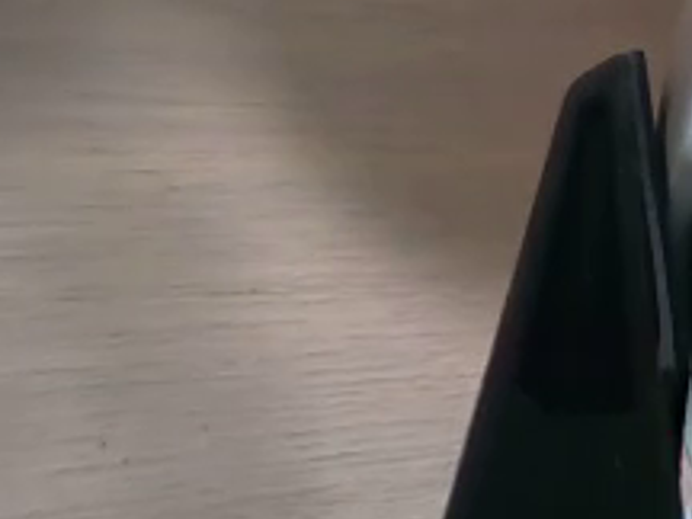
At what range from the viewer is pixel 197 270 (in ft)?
0.441

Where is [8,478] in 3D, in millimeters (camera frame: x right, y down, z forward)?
(-37, 24, 132)

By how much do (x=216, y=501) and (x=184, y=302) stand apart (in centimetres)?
2.6

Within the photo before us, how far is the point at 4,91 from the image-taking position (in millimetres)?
124

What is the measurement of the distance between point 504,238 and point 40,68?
0.063 m

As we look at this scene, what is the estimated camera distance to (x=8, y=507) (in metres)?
0.133

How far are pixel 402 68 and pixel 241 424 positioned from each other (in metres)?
0.049

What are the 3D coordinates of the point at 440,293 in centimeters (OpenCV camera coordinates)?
(1.3, 0.5, 14.6)

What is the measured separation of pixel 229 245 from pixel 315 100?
0.021 meters

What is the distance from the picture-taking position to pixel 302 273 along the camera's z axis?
5.47 inches

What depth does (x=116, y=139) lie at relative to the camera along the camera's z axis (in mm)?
129

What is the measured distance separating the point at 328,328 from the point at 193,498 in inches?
1.02

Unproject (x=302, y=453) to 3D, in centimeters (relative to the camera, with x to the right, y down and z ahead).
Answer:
(-0.5, 2.5, 14.4)

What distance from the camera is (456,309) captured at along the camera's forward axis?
0.147 m

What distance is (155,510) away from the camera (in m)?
0.139

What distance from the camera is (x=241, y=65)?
0.431ft

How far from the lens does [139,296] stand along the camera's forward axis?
13.3 centimetres
